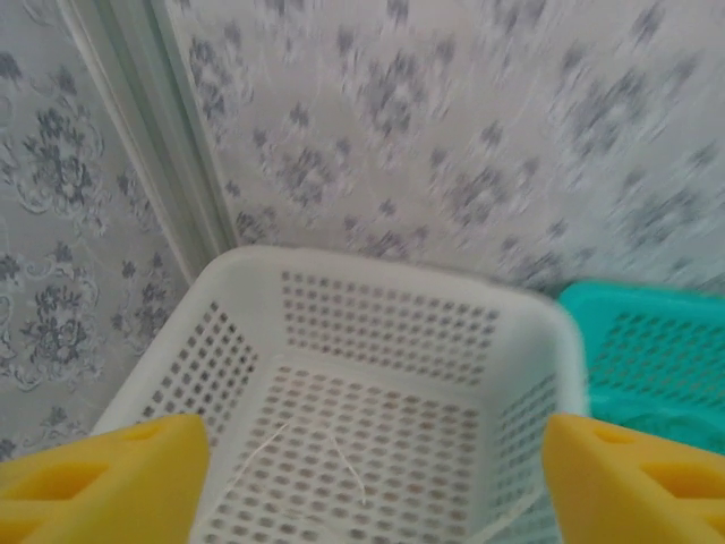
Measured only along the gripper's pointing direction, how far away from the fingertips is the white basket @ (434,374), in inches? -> 8.8in
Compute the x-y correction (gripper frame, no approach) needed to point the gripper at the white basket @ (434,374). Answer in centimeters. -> right by 5.0cm and down by 16.0cm
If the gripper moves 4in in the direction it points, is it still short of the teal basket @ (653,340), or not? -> yes
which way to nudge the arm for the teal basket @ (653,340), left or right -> right
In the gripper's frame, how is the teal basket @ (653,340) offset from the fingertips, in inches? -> right by 8.2in, down by 4.5in and forward by 8.1in
